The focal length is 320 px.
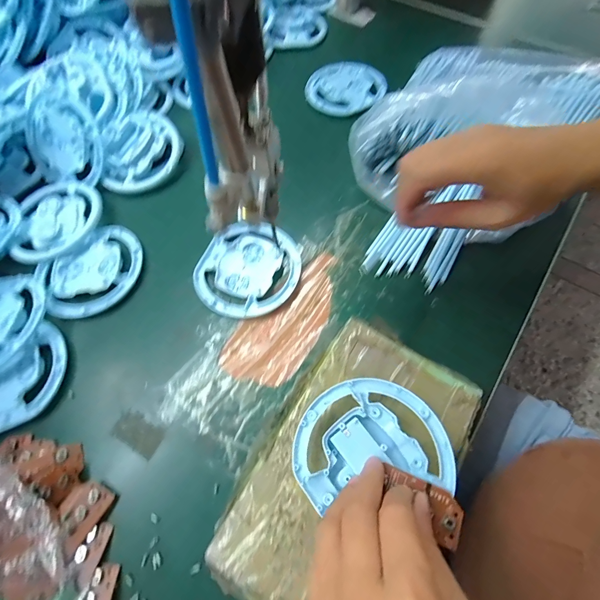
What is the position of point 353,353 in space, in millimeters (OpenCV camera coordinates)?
(45, 45, 270)

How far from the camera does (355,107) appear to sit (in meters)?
0.420

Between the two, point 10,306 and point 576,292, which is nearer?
point 10,306

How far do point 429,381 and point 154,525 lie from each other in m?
0.238

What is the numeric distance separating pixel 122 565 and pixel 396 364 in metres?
0.252

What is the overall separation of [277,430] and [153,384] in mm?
124

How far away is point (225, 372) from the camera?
28.9 centimetres

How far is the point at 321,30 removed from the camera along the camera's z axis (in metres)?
0.495

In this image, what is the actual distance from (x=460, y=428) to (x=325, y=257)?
0.195 m

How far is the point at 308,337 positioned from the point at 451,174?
17.4 cm

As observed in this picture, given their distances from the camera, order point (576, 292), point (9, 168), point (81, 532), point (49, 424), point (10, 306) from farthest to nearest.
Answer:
point (576, 292)
point (9, 168)
point (10, 306)
point (49, 424)
point (81, 532)

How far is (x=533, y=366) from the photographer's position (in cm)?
104.6

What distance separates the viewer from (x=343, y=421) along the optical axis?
0.764 feet

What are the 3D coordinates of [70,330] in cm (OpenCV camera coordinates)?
(-22.0, 2.9, 30.7)

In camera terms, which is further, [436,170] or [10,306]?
[10,306]

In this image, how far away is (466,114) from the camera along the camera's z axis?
316 mm

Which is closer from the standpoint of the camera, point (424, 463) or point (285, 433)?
point (424, 463)

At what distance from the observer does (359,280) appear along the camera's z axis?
0.323 meters

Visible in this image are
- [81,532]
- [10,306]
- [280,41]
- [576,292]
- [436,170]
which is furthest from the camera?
[576,292]

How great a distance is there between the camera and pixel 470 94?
0.983 feet

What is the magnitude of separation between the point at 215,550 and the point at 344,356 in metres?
0.162

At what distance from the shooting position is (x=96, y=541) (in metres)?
0.235

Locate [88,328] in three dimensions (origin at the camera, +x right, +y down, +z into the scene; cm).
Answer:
(-20.4, 2.8, 31.1)
